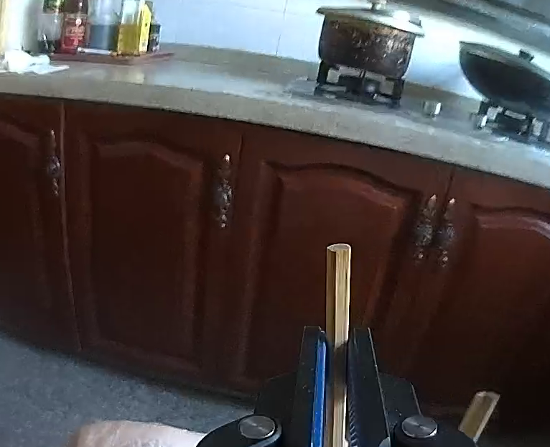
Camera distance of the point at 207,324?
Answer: Roughly 38.7 in.
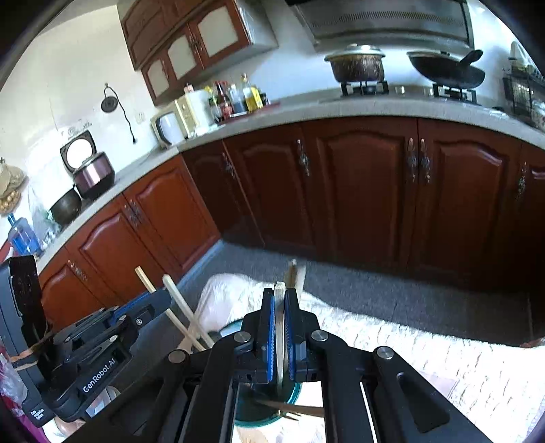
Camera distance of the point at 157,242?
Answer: Roughly 41.9 in.
